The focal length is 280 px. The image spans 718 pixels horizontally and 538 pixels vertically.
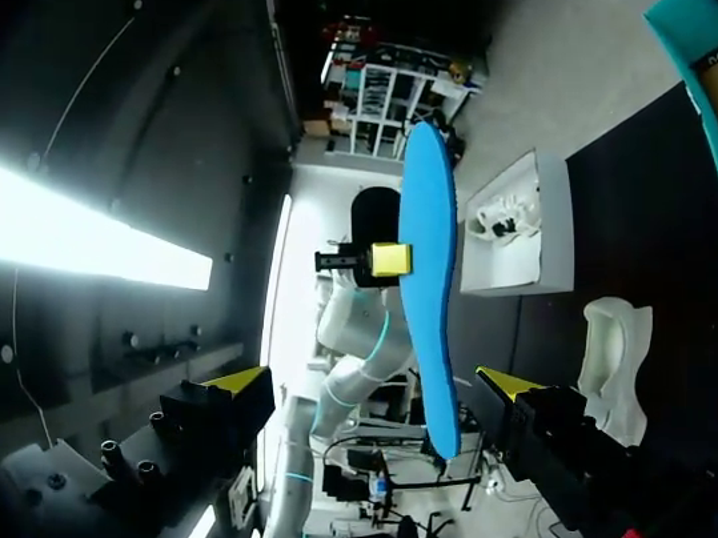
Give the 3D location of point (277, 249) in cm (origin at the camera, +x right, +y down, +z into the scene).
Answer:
(-146.2, -34.9, 492.8)

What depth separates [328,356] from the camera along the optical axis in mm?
1547

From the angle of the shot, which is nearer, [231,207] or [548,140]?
[548,140]

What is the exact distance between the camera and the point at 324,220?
199.33 inches

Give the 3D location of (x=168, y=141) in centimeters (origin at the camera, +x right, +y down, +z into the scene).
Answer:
(-222.0, -146.2, 246.6)

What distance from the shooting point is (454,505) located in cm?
182.0

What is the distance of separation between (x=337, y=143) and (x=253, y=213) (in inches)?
83.87

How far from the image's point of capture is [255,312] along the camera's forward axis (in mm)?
4807

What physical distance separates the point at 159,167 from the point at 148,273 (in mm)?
1739

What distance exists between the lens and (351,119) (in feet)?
13.090

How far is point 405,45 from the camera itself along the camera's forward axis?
2540 millimetres

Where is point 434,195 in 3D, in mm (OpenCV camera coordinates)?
(45, -44, 160)

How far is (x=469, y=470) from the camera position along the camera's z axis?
1655mm

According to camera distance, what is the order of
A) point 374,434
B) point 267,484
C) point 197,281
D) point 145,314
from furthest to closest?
point 267,484, point 145,314, point 197,281, point 374,434

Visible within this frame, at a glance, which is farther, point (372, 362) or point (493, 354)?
point (493, 354)

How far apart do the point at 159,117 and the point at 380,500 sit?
13.441 feet

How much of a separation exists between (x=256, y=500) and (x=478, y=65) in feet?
26.182

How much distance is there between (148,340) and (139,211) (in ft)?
4.817

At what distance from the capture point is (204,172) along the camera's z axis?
3410 mm

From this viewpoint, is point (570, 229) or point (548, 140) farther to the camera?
point (548, 140)

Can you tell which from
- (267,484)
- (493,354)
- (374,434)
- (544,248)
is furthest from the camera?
(267,484)

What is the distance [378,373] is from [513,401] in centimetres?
44.2

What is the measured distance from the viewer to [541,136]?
5.249ft
